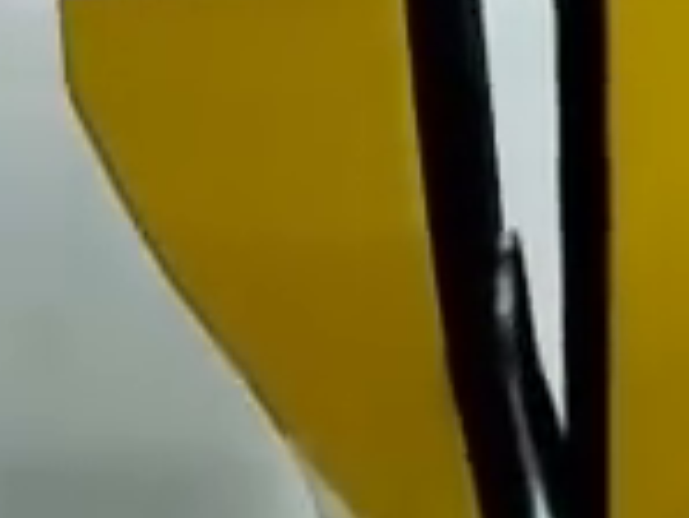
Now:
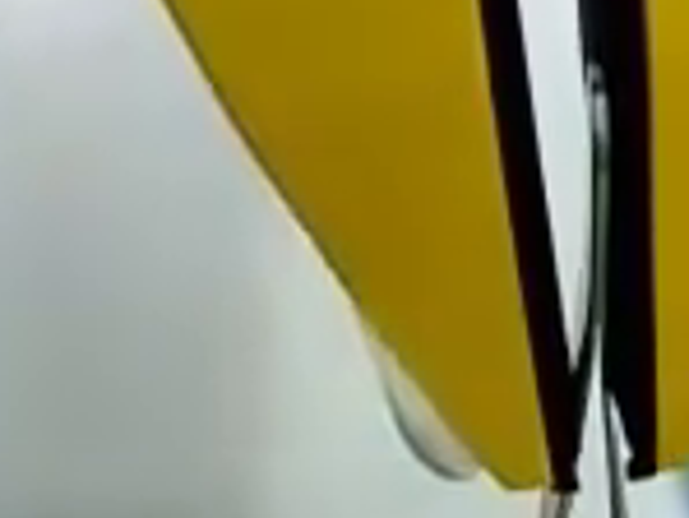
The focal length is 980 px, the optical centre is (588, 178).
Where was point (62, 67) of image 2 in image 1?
hidden
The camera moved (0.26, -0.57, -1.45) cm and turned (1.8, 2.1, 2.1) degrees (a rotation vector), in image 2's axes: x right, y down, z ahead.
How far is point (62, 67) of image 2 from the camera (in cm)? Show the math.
Same point in image 1: hidden, so can't triangulate
Estimated depth ~ 28.3 cm
